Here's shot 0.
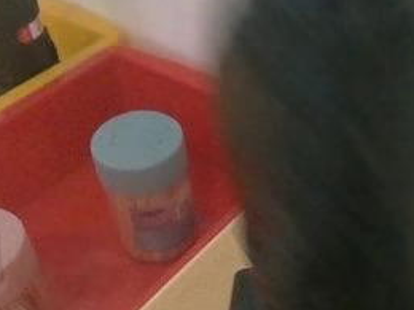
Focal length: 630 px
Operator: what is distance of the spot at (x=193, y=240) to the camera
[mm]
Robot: 392 millimeters
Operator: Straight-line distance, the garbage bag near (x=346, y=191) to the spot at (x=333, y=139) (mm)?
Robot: 11 millimeters
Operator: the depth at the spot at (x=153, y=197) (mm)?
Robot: 347 millimeters
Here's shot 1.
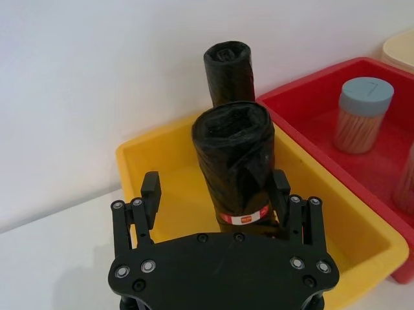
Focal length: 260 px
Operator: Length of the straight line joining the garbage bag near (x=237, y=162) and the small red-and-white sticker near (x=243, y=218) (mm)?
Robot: 56 millimeters
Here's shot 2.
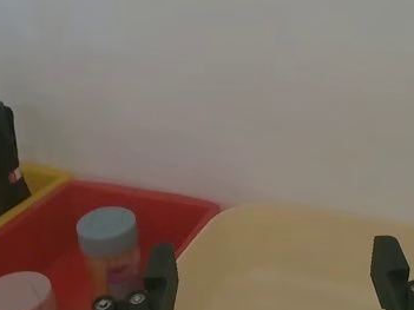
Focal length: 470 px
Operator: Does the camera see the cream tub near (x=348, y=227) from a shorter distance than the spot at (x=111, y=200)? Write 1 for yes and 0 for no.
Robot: 1
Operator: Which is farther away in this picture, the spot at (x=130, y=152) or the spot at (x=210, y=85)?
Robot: the spot at (x=130, y=152)
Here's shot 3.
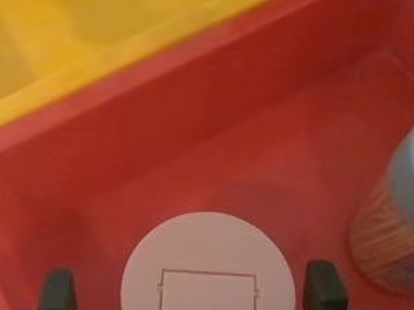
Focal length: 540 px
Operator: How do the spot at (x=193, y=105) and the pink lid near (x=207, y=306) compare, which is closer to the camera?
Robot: the pink lid near (x=207, y=306)
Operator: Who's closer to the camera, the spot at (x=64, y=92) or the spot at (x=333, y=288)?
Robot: the spot at (x=333, y=288)
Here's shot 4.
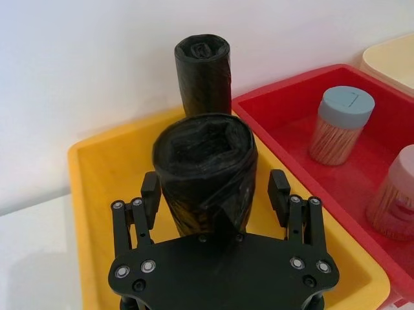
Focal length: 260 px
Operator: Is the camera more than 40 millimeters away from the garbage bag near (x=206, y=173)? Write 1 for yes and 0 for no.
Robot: 1
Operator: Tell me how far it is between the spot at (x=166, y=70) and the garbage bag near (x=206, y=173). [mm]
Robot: 185 millimeters
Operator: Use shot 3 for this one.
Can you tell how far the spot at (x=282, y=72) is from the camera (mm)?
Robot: 254 millimeters
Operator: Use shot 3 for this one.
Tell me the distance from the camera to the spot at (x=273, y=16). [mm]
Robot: 219 millimeters
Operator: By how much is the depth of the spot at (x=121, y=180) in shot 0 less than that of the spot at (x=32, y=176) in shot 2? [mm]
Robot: 187 millimeters
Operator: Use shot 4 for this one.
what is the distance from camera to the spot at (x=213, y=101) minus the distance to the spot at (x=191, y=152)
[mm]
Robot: 76 millimeters
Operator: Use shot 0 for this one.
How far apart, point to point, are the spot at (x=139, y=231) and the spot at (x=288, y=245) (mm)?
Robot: 249 millimeters
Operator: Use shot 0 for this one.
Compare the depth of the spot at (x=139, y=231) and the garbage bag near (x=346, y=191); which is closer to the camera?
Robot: the garbage bag near (x=346, y=191)
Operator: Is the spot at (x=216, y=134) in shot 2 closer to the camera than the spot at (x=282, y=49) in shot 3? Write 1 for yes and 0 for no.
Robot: 0
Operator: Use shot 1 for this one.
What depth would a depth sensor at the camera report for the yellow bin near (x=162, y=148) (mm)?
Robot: 325 millimeters
